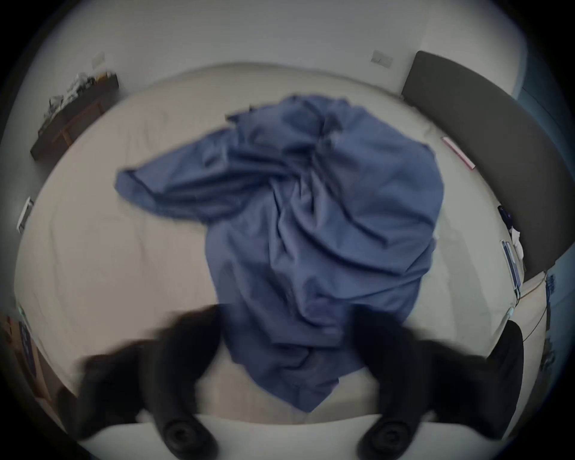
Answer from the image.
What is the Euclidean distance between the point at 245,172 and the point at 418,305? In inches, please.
9.4 inches
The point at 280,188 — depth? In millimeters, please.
177 millimeters
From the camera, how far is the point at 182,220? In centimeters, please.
15.2 centimeters
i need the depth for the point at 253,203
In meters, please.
0.168 meters
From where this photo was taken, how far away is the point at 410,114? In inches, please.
22.3 inches
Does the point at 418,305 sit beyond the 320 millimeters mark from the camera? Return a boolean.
false
